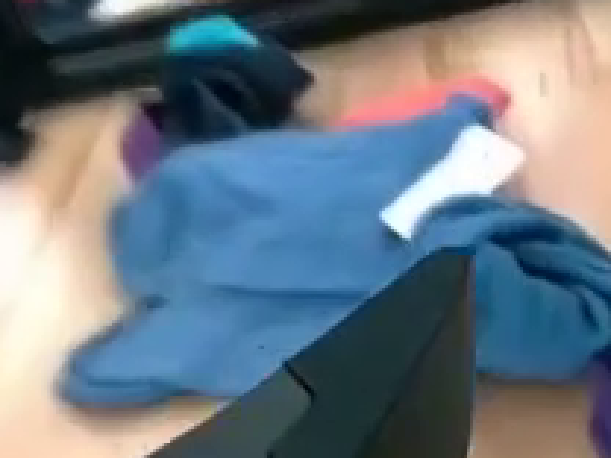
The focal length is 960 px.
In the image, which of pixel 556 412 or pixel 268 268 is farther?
pixel 268 268

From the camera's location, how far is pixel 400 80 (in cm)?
49.3

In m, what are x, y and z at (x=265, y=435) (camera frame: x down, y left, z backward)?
(0.014, 0.002, -0.068)

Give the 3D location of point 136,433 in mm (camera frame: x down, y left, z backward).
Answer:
(66, 52, -345)

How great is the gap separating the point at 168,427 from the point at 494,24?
285 millimetres

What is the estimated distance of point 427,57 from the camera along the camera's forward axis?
19.91 inches

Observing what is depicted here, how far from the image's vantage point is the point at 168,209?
1.349 feet

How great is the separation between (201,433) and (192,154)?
0.35 meters

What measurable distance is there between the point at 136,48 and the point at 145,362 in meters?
0.28

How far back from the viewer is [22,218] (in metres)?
0.49

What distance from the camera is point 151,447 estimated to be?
1.106ft

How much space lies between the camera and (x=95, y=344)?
37.7 centimetres

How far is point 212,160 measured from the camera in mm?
407

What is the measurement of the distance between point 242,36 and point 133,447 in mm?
212

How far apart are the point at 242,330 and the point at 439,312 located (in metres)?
0.27

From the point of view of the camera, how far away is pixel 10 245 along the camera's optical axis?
0.47 metres

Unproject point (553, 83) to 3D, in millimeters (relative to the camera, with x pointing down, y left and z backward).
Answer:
(-70, -119, -444)

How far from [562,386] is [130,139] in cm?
24.8

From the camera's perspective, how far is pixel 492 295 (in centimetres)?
27.6
